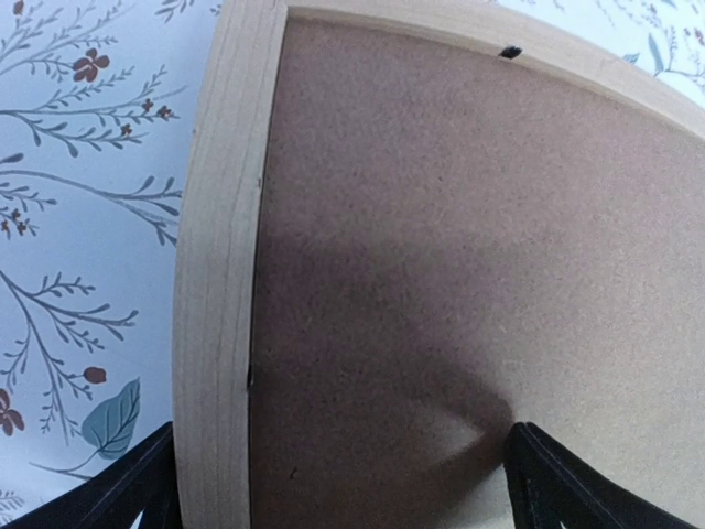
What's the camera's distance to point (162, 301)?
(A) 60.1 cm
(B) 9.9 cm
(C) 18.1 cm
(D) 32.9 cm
(B)
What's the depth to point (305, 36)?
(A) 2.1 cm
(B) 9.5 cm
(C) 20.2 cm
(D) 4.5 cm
(B)
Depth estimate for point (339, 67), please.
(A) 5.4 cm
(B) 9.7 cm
(B)
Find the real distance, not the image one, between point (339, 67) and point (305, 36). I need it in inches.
0.6 in
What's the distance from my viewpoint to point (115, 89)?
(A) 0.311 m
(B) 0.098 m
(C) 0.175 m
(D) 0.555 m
(B)
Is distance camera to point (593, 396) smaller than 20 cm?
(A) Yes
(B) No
(A)
